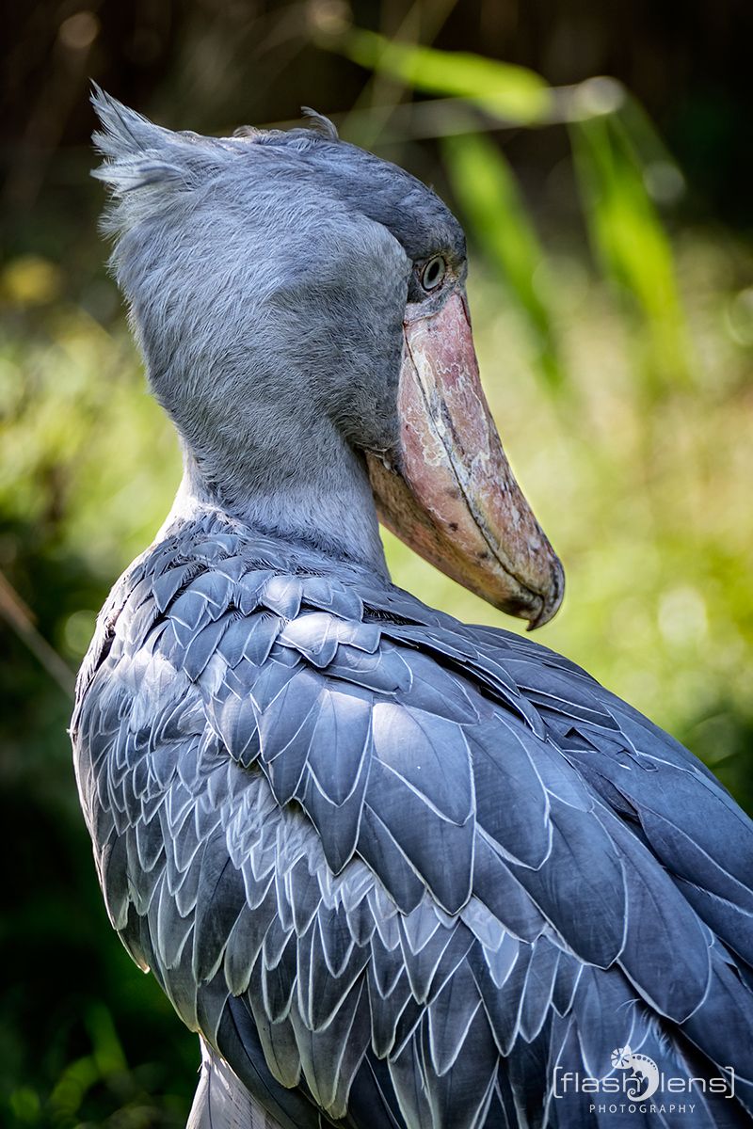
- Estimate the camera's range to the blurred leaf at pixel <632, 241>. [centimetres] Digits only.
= 144.9
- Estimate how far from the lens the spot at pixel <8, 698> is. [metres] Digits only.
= 1.476
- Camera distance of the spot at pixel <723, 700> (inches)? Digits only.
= 63.5
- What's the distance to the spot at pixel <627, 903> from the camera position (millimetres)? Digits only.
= 890
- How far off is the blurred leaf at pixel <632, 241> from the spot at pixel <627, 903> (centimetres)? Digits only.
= 68.2
